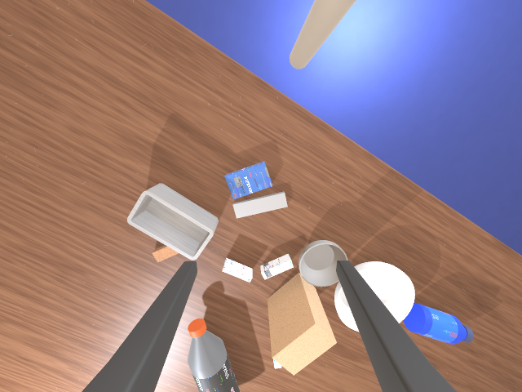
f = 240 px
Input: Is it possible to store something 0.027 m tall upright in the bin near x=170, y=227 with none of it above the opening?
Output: Yes
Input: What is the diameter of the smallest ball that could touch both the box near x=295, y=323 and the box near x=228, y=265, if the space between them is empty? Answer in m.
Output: 0.063
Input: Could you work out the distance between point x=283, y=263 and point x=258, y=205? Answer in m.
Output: 0.108
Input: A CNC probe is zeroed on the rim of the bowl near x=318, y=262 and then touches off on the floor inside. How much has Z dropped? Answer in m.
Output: 0.029
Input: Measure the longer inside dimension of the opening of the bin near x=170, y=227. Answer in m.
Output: 0.106
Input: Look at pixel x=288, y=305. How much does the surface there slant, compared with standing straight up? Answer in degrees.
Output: 0
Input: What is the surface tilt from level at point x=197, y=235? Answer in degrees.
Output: 1
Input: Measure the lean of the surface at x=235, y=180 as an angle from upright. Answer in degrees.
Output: 90
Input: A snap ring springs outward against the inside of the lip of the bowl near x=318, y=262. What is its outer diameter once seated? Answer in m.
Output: 0.078
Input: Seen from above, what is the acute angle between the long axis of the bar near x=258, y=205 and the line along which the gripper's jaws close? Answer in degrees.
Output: 12
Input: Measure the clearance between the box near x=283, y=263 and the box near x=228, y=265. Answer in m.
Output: 0.016
